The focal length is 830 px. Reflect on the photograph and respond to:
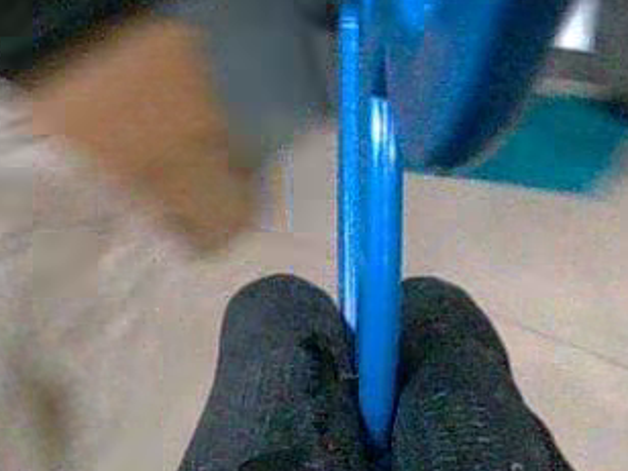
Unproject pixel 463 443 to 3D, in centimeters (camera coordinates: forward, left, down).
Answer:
(6.5, -1.2, 1.6)

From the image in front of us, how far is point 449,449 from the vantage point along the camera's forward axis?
0.210 ft

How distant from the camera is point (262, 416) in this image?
0.223 ft

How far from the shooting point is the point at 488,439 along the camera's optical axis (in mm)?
65

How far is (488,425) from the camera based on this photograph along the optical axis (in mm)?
66

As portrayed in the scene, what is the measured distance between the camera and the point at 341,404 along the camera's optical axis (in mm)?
70

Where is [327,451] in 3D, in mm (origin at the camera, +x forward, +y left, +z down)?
(65, -1, 17)

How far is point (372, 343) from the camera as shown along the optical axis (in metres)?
0.076

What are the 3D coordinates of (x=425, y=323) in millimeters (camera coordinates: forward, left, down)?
(83, -11, 9)

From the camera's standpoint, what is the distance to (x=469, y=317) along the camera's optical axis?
9.0 cm

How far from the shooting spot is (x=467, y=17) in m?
0.063

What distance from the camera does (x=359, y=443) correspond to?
0.069 meters
